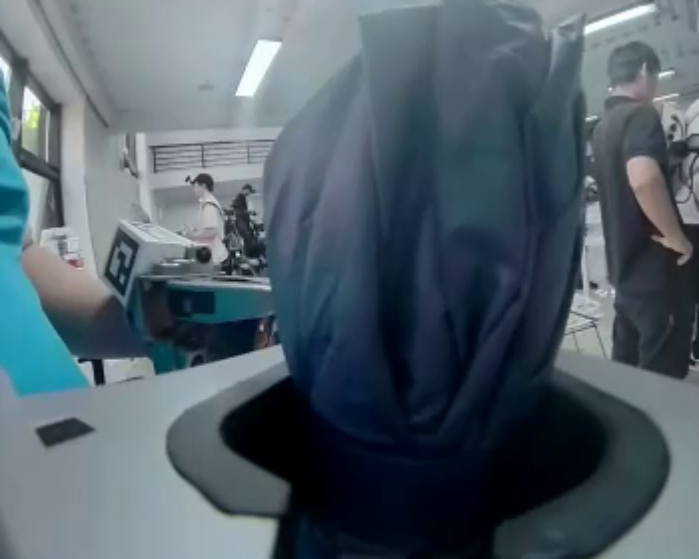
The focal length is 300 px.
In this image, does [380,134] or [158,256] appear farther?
[158,256]

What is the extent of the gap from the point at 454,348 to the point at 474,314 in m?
0.010

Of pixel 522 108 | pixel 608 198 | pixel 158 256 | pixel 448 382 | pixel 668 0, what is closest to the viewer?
pixel 522 108

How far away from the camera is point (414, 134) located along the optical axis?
0.065 m

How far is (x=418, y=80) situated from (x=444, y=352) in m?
0.069

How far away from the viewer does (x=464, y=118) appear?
0.196 feet

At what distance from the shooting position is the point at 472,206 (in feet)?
0.214

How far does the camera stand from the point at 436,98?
0.061 metres

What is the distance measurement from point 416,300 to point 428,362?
0.66 inches

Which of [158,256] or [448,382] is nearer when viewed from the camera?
[448,382]

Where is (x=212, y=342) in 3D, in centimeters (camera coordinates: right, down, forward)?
(-11.9, 5.8, 27.1)

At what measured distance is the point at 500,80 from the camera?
54 millimetres

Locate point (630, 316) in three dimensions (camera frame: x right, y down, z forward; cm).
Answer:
(91.3, 18.5, 77.8)

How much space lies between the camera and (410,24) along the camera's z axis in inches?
2.22

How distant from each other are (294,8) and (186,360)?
2791 millimetres

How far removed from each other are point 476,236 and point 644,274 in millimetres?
1049

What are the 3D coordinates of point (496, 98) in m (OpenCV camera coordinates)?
(0.033, -0.041, 0.056)

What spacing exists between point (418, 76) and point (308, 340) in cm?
7.5

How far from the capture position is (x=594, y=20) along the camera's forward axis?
1.491m

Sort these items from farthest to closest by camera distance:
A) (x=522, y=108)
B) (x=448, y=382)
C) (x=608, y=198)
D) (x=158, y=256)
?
1. (x=608, y=198)
2. (x=158, y=256)
3. (x=448, y=382)
4. (x=522, y=108)

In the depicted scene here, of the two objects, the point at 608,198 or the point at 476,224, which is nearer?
the point at 476,224

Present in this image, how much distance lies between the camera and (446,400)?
79mm

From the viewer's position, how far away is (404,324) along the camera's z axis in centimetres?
7.8
